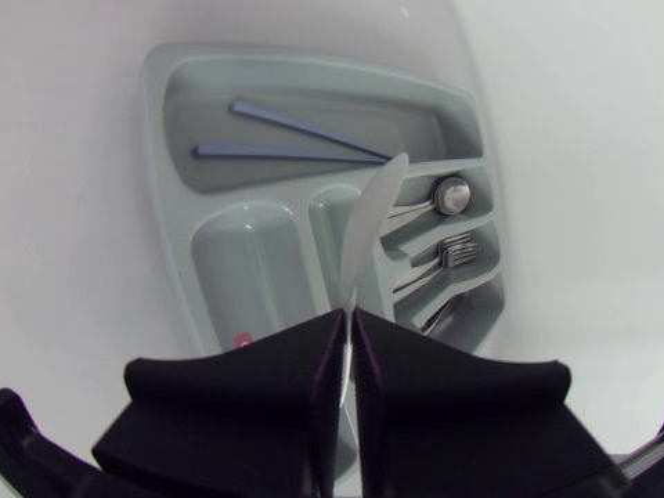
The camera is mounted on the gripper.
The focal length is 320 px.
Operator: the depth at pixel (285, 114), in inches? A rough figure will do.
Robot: It's 8in away.
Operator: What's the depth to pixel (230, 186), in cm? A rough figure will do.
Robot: It's roughly 18cm from the lens.
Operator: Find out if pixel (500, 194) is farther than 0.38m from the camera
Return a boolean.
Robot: true
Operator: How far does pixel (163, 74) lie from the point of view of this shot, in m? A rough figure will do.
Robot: I'd estimate 0.12m.
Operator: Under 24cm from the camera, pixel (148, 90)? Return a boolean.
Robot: true
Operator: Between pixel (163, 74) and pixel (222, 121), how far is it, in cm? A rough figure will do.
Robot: ~6cm
